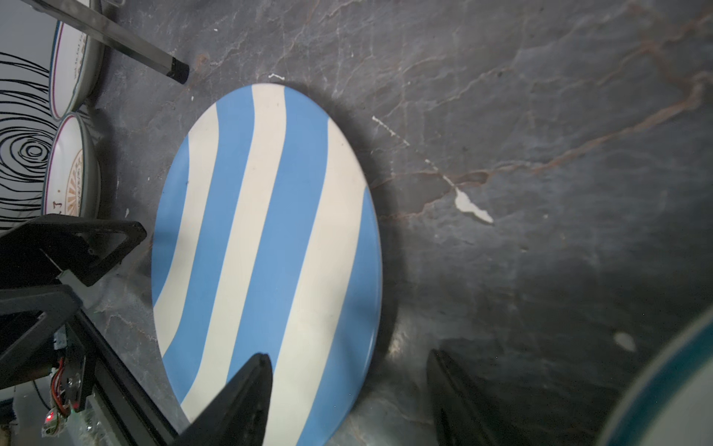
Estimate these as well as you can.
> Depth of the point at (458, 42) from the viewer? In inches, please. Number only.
4
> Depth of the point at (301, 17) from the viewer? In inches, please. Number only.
6
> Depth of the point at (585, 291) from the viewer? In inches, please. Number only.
3
